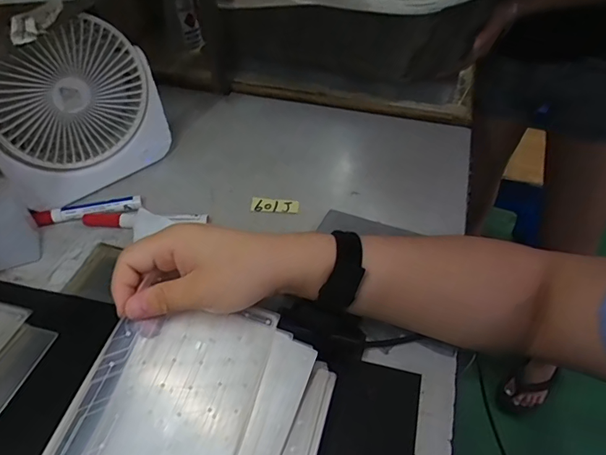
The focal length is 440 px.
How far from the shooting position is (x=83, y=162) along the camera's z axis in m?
0.52

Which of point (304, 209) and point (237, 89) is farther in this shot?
point (237, 89)

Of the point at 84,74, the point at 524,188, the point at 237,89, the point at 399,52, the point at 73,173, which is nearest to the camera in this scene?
the point at 84,74

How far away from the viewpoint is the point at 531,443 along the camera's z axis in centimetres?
121.8

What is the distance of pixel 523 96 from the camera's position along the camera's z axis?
0.90 metres

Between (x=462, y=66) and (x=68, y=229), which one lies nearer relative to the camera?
(x=68, y=229)

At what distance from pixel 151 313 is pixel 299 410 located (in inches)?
5.10

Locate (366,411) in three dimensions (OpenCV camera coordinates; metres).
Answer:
(0.051, 0.148, 0.355)

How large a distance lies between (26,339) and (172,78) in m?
0.53

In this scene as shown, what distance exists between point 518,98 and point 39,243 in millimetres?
890

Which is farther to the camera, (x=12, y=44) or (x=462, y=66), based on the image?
(x=462, y=66)

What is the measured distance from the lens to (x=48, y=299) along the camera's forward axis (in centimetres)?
43.5

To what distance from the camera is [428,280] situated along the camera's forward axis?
1.148ft

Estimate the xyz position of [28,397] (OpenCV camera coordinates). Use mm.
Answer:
(-244, 151, 394)

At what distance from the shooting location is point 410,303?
0.36 metres

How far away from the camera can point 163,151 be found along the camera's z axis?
593 millimetres

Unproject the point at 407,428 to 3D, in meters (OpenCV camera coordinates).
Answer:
(0.082, 0.158, 0.348)

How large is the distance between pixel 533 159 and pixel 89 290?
47.35 inches

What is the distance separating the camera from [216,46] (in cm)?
72.7

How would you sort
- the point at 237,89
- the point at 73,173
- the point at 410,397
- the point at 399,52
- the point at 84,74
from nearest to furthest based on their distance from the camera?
the point at 410,397
the point at 84,74
the point at 73,173
the point at 399,52
the point at 237,89

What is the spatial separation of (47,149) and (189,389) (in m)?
0.34

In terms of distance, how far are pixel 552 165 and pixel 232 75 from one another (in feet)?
2.37

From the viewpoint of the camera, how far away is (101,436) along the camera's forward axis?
0.945ft
